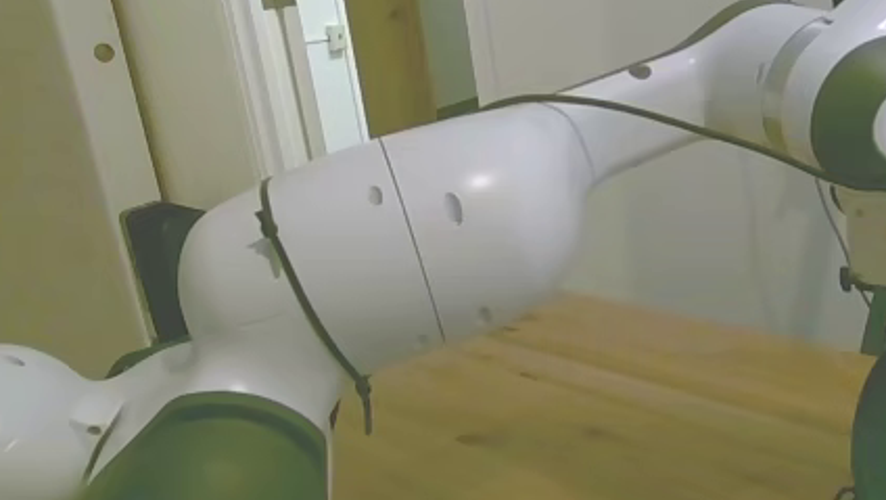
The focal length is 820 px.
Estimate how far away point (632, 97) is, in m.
0.505
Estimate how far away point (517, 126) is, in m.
0.399
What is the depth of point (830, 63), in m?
0.423
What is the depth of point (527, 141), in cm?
39.4
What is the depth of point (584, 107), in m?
0.488
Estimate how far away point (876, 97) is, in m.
0.411
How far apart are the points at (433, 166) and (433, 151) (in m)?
0.009
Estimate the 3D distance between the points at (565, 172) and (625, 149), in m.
0.108
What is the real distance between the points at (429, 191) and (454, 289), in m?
0.045
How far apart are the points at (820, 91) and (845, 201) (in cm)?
19.4
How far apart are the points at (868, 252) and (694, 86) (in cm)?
18.4
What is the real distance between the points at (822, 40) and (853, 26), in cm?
1.7
